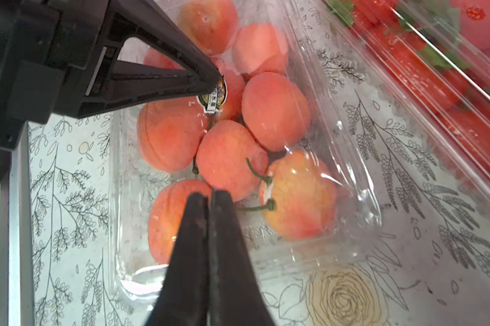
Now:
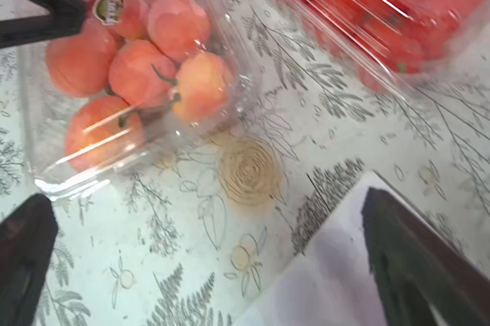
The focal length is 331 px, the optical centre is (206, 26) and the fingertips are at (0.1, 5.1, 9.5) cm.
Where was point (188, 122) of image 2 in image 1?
[281, 237]
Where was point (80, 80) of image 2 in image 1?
[170, 158]
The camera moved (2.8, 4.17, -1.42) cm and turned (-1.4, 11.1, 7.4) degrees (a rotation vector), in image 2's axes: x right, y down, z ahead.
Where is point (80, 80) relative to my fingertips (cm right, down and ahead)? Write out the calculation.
Match in image 1: (170, 158)
Lens distortion: small
Without the rotation = (170, 158) rotated by (1.4, -11.1, -7.4) degrees = (121, 161)
Disparity in y = 161 − 80 = 81 px
Pixels from centre = 161 − 26 = 135 px
Depth = (focal length × move down − pixels from centre × move ahead) ÷ disparity = (331 × 4.17 − 135 × (-1.42)) ÷ 81 = (1380.27 − (-191.7)) ÷ 81 = 1571.97 ÷ 81 = 19.4 cm
Right of the camera ≈ -7.4 cm
Down from the camera ≈ 3.0 cm
Offset = (right, down, depth) − fingertips = (-7.4, 3.0, 19.4) − (0.1, 5.1, 9.5) = (-7.5, -2.1, 9.9) cm
Between the fingers? no
